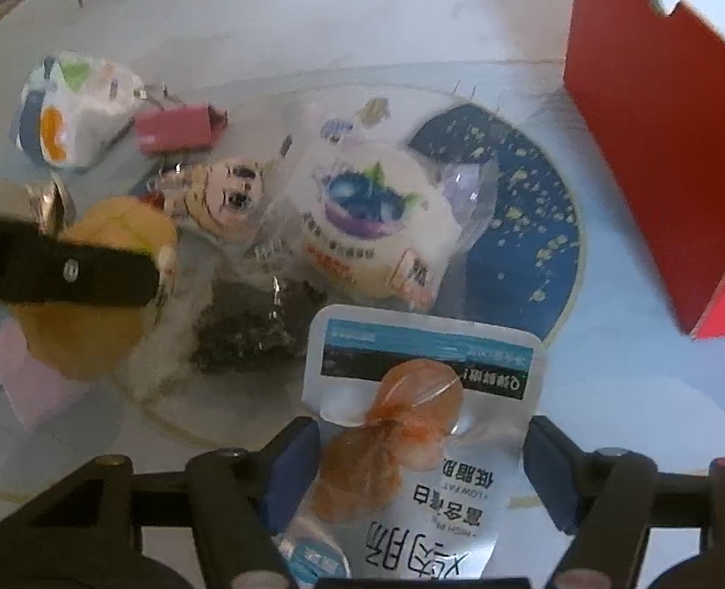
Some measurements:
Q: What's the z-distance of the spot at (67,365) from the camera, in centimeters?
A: Somewhere near 15.1 cm.
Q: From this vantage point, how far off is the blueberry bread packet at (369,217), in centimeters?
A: About 20.8 cm.
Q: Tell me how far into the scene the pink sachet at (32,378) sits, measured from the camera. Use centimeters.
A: The pink sachet at (32,378) sits about 21.2 cm away.
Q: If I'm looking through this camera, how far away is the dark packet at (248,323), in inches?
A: The dark packet at (248,323) sits about 8.0 in away.
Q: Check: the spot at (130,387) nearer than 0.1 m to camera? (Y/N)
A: N
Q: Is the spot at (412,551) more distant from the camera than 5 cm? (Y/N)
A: Y
